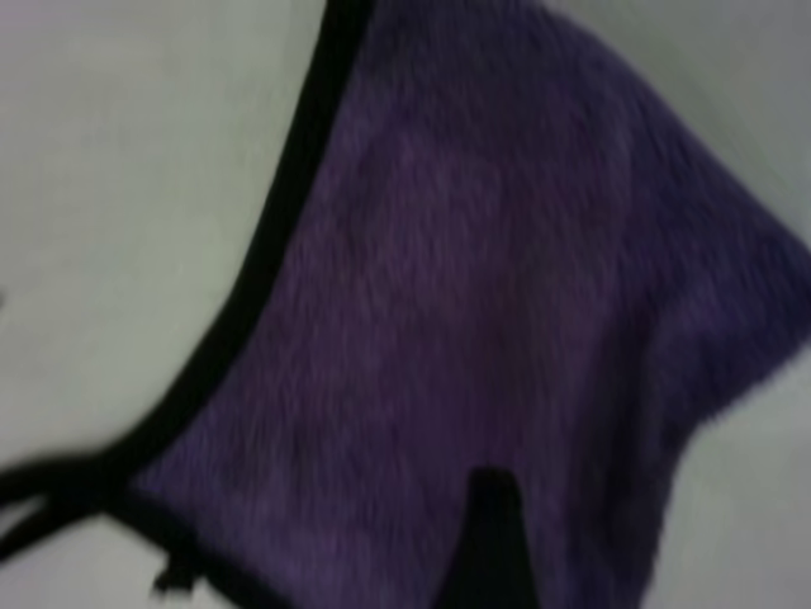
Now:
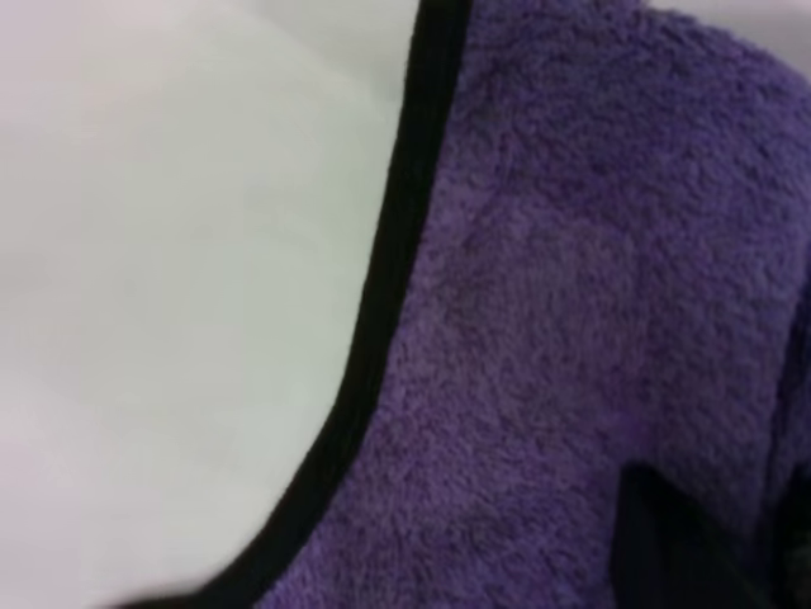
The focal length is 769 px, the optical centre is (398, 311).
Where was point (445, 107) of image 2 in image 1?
moved
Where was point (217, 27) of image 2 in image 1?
out of view
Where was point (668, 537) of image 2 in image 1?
on the gripper
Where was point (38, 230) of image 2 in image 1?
out of view
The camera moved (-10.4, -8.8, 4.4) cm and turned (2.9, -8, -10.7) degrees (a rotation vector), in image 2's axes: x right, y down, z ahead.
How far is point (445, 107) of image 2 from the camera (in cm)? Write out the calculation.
Same point in image 1: it moved, so can't triangulate
Depth by eye: about 11.9 cm
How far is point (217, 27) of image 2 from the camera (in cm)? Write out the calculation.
Same point in image 1: out of view, so can't triangulate
Depth by eye: about 12.8 cm
